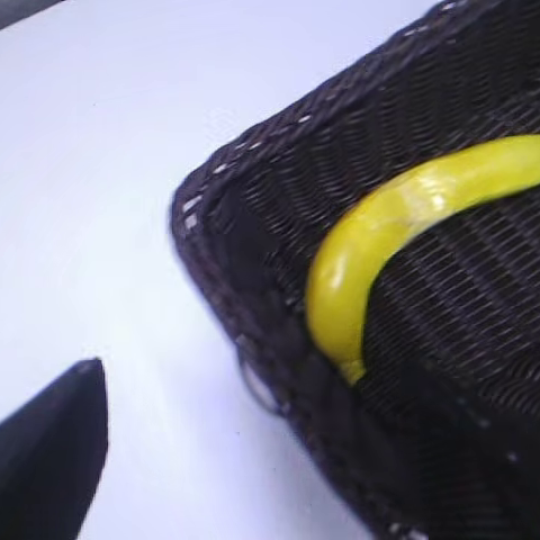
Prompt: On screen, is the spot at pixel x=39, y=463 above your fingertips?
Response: no

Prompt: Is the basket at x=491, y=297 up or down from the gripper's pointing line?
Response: down

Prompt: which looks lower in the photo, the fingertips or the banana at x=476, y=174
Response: the fingertips

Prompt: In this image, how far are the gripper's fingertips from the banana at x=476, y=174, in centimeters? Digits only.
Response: 22.4

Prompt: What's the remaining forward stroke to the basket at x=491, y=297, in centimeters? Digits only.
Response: 18.0

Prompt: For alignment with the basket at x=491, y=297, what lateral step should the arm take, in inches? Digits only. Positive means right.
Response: +5.3

